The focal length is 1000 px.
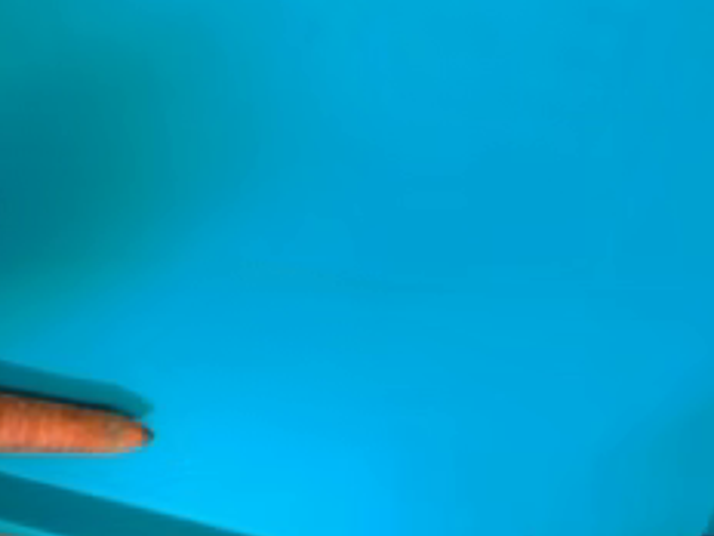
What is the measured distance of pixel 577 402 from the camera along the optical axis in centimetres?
40.5

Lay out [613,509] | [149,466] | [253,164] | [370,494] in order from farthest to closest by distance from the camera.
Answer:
[613,509]
[370,494]
[149,466]
[253,164]

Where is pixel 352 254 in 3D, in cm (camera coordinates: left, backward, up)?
(0.3, -36.1, 0.5)

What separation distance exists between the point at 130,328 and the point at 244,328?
4.1cm

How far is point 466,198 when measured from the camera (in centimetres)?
36.6

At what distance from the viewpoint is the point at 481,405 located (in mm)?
395

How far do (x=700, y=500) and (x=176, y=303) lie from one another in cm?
23.3

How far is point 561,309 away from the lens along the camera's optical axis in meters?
0.39

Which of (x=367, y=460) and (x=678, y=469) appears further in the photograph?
(x=678, y=469)

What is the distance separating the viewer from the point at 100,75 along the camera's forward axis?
1.040ft

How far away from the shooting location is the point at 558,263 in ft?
1.26

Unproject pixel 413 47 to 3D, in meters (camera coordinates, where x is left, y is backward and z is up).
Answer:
(-0.018, -0.343, 0.075)

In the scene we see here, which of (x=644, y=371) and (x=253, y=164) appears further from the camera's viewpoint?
(x=644, y=371)

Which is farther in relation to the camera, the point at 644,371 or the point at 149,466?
the point at 644,371

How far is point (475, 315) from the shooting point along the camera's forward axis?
0.38 metres

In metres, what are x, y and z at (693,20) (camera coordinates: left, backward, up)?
(-0.116, -0.368, 0.087)

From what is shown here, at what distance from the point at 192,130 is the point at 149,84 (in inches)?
0.84

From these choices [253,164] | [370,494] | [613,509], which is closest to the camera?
[253,164]

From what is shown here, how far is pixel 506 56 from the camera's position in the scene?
35.3 cm

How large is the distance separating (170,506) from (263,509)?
36mm

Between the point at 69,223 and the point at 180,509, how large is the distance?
0.12m

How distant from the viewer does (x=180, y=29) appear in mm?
320

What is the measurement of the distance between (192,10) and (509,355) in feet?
0.57
